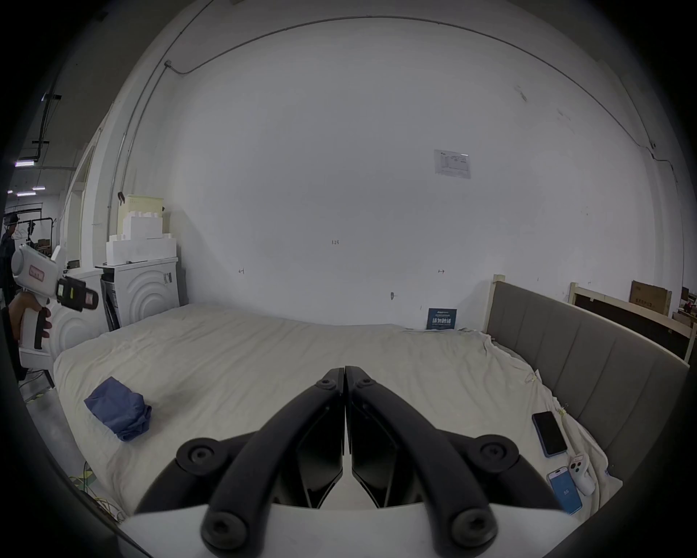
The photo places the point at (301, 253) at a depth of 1192 millimetres.
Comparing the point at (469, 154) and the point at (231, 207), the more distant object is the point at (231, 207).
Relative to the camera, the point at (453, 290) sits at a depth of 1100 millimetres.
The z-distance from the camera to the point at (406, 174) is 1038 millimetres.
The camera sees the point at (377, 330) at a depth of 1077 millimetres.
